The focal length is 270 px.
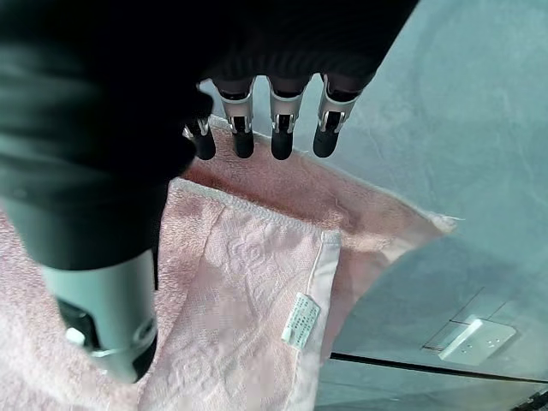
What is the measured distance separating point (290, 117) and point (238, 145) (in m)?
0.04

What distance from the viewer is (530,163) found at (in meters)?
0.26

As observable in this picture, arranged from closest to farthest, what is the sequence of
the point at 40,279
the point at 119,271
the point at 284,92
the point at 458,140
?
the point at 119,271 → the point at 284,92 → the point at 40,279 → the point at 458,140

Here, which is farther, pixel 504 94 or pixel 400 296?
pixel 400 296

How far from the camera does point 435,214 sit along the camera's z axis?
0.27 m

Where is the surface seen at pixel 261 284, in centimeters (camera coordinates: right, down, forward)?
(0.3, 5.6, 23.0)

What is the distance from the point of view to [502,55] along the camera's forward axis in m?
0.20

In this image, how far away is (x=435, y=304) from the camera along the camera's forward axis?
13.98 inches

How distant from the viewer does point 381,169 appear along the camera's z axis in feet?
0.79

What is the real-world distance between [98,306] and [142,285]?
0.01 metres

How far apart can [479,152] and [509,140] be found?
2.7 centimetres

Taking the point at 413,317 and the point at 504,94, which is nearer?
the point at 504,94

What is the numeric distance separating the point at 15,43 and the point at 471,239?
0.38 metres

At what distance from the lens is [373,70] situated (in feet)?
0.29

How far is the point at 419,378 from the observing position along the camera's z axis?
0.45 m

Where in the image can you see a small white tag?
(300,318)

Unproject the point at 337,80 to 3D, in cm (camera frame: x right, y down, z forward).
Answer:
(2.7, -4.7, 9.3)

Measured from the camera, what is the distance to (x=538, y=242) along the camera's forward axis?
317mm
